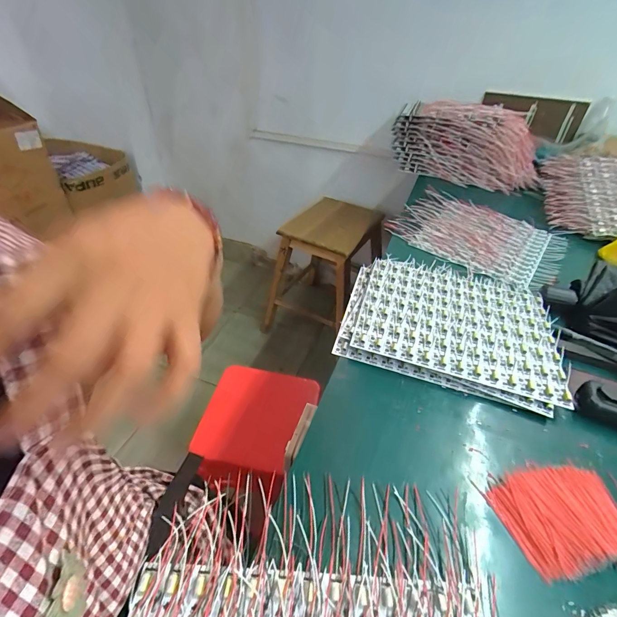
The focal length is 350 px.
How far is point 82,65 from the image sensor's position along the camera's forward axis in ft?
4.904

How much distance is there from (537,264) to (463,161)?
411mm

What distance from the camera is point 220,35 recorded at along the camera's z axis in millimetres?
1212

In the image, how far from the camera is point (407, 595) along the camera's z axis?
0.990 ft

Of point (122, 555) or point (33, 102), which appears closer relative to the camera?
point (122, 555)

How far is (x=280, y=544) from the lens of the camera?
0.313 m

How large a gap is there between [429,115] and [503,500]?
0.940 m

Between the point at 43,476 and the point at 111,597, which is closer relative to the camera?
the point at 43,476

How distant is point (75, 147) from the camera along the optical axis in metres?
1.425

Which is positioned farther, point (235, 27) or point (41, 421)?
point (235, 27)

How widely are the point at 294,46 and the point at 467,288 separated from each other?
84.4 cm

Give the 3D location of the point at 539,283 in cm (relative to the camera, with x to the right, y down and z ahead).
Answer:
(43.4, -4.6, 66.2)

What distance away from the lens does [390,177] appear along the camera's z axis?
3.890 feet

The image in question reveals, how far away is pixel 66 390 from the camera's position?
0.604ft

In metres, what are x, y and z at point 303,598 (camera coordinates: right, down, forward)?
(-0.004, 0.239, 0.291)

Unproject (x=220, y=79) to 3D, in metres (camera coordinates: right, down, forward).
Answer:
(-0.328, -0.860, 1.320)

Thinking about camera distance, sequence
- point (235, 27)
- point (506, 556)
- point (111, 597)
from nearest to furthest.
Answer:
point (111, 597) < point (506, 556) < point (235, 27)

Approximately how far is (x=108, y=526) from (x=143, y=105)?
1.774 metres

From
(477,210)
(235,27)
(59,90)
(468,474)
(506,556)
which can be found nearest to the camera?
(506,556)

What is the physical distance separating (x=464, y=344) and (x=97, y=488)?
1.526 ft

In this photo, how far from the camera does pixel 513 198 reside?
0.954 meters

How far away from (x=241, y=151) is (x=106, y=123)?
2.179 feet

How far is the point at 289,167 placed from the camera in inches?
63.76
